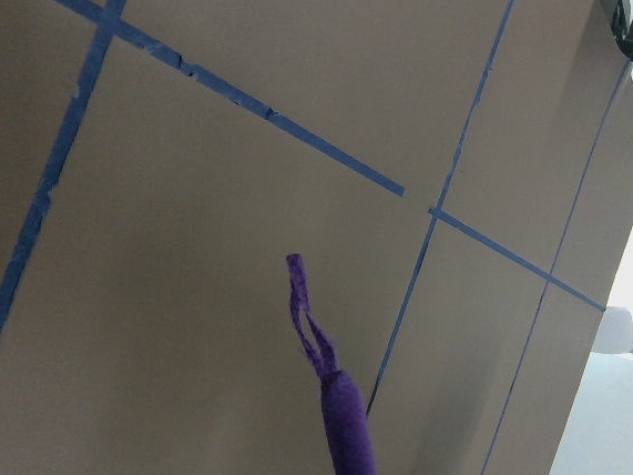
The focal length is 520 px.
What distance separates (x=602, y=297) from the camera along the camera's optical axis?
113.8 cm

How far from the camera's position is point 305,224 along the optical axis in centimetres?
44.1

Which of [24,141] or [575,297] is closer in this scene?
[24,141]

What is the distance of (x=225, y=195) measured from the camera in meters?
0.378

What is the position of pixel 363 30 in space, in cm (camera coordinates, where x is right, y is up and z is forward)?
(3.9, 17.5, 43.7)

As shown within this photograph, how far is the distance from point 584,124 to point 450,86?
0.410 metres

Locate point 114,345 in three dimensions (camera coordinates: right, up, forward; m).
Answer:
(-0.134, -0.072, 0.344)

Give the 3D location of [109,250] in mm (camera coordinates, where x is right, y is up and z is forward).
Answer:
(-130, -8, 326)

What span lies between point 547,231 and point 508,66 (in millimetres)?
315

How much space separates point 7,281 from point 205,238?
12.8cm

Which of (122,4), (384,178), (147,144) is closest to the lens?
(122,4)

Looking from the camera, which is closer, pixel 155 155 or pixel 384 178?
pixel 155 155

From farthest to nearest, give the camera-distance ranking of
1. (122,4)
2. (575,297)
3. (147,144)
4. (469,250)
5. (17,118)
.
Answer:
(575,297), (469,250), (147,144), (122,4), (17,118)

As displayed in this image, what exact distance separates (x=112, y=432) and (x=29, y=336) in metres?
0.097

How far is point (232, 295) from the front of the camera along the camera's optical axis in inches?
15.90

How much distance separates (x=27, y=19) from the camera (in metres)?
0.267

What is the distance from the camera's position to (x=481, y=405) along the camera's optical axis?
80.1cm

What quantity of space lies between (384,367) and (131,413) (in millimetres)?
299

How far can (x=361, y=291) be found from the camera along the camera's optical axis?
0.520m

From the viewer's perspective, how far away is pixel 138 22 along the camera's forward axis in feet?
1.006

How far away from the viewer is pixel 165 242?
35.3cm

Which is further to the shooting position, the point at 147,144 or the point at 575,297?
the point at 575,297

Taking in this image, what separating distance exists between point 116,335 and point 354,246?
0.233 metres
